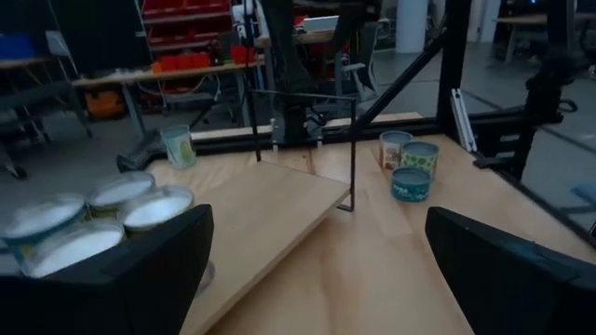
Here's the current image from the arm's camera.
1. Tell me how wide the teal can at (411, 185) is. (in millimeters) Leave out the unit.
59
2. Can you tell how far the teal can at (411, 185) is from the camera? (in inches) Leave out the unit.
19.4
